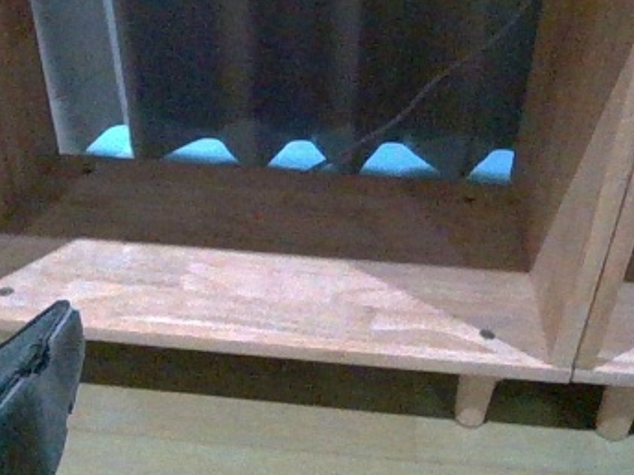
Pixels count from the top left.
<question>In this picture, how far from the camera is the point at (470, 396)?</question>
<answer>Maybe 71.2 centimeters.</answer>
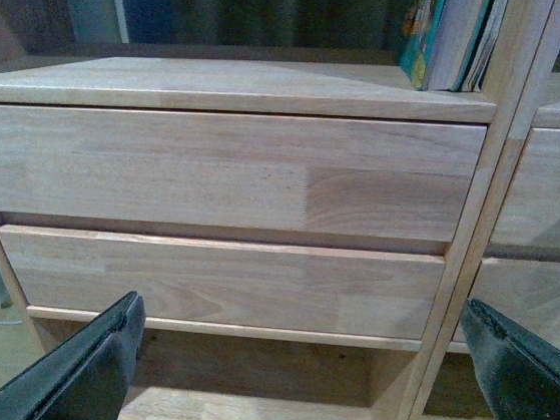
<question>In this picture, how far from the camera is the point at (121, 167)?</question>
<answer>Maybe 42.9 centimeters.</answer>
